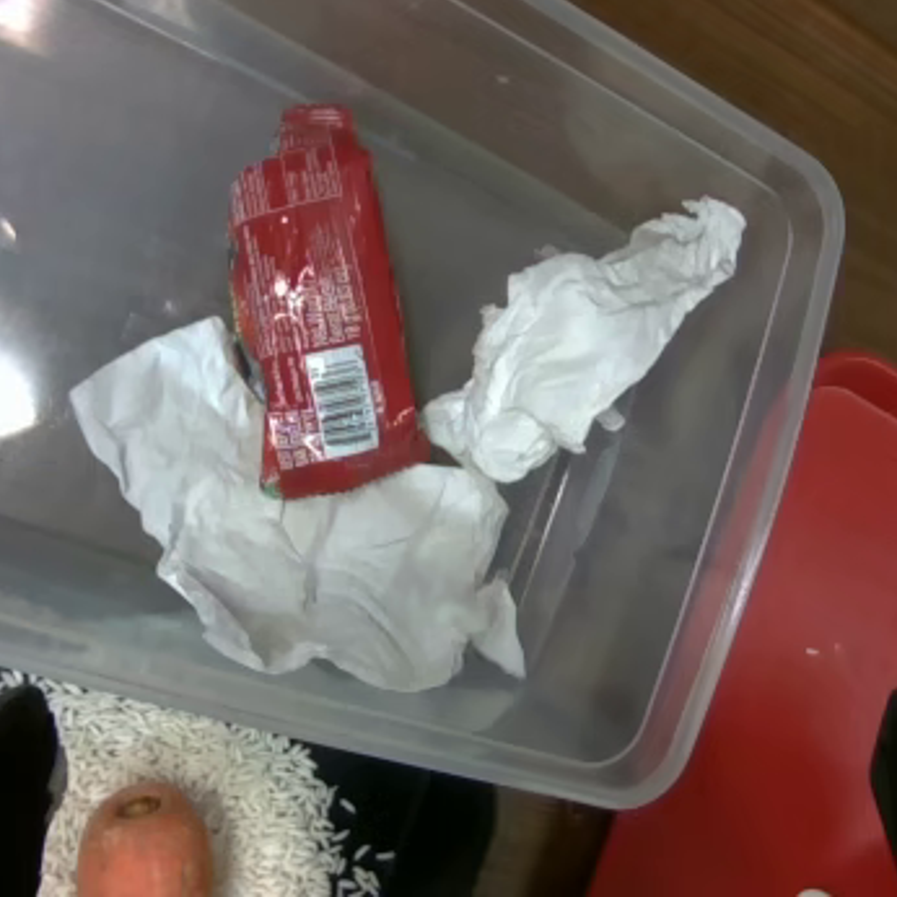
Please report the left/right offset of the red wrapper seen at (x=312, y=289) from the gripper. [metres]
Left 0.047m.
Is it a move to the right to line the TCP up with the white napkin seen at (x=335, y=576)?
No.
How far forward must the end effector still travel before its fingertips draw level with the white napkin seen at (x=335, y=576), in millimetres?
143mm.
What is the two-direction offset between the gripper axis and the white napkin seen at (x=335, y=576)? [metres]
Left 0.042m / down 0.082m.
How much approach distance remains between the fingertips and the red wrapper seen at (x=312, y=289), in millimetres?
172mm.
